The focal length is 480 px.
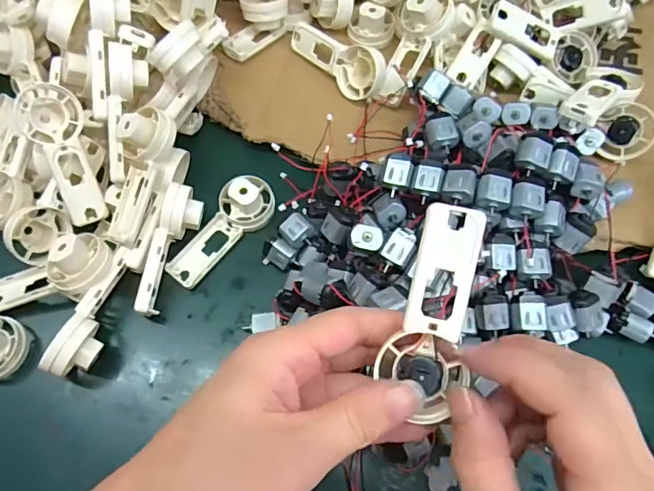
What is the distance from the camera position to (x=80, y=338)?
0.286 meters

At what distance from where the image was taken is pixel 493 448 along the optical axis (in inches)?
7.27

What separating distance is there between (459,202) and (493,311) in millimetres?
69

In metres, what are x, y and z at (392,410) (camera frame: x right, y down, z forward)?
(0.027, 0.068, 0.200)

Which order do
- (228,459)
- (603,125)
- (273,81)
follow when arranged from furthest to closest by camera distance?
(273,81) > (603,125) > (228,459)

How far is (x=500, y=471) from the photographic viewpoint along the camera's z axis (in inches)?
7.16

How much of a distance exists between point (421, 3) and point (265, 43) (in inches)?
5.20

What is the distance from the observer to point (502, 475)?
18.2 cm

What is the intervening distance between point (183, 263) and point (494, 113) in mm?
242

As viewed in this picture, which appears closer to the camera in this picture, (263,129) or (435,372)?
(435,372)

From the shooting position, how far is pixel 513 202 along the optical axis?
11.42 inches

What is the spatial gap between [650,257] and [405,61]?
22.7cm

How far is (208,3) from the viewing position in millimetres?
340

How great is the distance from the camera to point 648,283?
33.3 cm

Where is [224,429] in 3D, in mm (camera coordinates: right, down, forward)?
(-40, 71, 184)

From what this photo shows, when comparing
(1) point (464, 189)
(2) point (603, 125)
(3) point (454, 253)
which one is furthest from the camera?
(2) point (603, 125)

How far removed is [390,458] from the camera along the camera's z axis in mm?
296

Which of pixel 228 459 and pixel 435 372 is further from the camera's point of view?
pixel 435 372

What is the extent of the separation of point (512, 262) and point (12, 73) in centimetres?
38.6

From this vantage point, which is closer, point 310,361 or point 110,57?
point 310,361

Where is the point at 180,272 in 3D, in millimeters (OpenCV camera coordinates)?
(-104, 19, 337)

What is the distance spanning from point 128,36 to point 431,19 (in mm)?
220

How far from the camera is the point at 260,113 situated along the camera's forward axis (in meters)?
0.383
